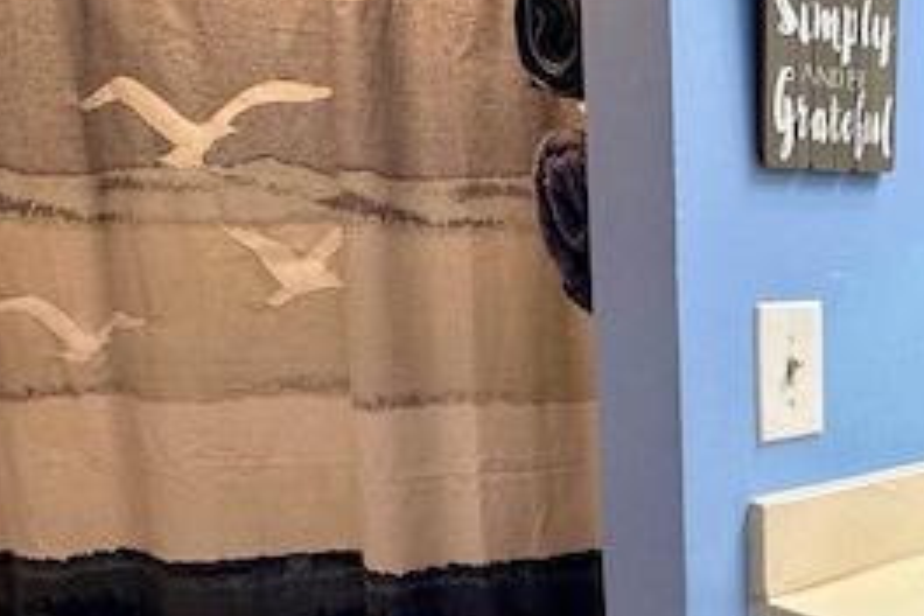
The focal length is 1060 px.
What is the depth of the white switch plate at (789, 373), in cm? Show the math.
Edges: (788, 300), (790, 441)
Real size: about 13.1 cm
Size in the image = sqrt((790 - 788)^2 + (441 - 300)^2) = 141 px
Depth = focal length * real size / size in the image = 1060 * 13.1 / 141 = 98.5 cm
